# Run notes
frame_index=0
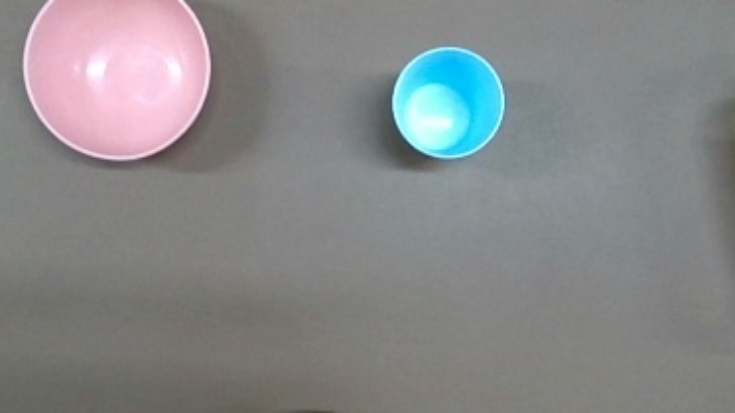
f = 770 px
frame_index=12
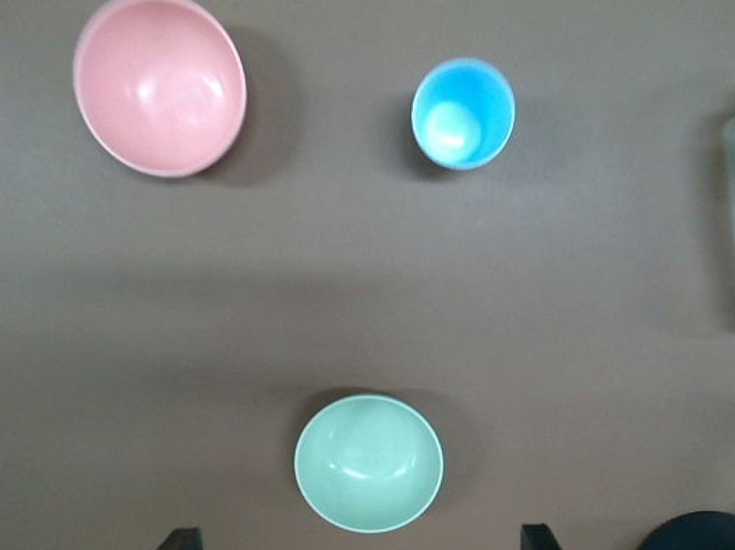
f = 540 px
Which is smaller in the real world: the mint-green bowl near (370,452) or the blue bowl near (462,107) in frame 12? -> blue bowl
